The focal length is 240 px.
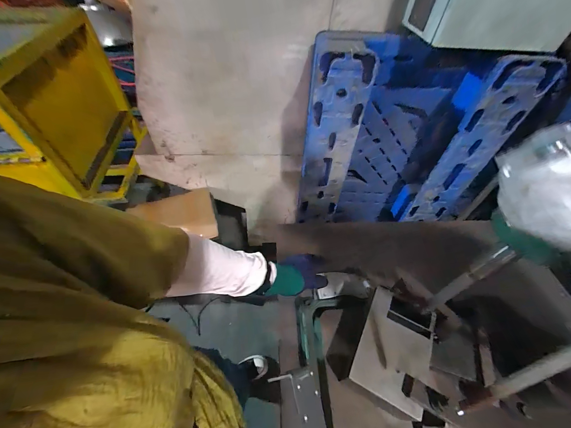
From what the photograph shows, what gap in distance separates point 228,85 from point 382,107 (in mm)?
474

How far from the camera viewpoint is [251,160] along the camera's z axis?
0.985 meters

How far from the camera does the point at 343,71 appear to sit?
0.578 metres

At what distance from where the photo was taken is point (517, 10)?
1.632 feet

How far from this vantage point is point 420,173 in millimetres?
949

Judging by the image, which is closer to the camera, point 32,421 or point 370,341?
point 32,421

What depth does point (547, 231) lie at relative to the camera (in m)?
0.094

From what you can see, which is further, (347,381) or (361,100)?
(361,100)

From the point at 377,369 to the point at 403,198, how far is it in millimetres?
791

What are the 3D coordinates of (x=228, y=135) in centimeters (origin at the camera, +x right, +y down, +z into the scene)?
(-21.0, -29.0, 89.4)

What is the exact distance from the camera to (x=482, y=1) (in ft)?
1.622

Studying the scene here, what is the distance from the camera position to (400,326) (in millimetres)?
450

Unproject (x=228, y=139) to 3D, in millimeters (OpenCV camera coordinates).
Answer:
(-215, -278, 910)

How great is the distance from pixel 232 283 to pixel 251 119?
23.88 inches

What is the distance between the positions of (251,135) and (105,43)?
1236 millimetres

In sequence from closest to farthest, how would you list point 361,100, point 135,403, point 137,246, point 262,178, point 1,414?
1. point 1,414
2. point 135,403
3. point 137,246
4. point 361,100
5. point 262,178

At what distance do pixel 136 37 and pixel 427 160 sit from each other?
38.91 inches

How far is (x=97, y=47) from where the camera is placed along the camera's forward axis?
41.97 inches

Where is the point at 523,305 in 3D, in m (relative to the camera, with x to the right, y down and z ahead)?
(0.465, 0.179, 0.476)

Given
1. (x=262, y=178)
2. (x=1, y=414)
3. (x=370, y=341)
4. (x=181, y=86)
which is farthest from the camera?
(x=262, y=178)

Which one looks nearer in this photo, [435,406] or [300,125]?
[435,406]

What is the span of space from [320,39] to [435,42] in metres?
0.268

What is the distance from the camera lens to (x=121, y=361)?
189 millimetres
